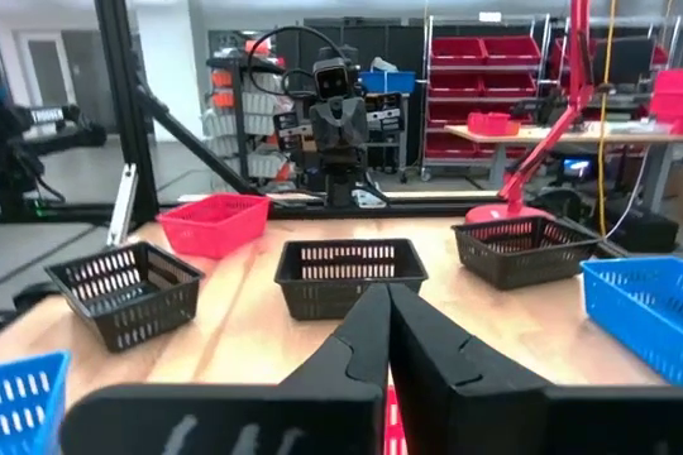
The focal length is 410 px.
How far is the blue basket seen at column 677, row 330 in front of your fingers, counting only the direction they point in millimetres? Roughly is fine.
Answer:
172
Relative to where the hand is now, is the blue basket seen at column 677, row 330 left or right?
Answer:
right
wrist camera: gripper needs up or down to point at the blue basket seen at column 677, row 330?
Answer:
down
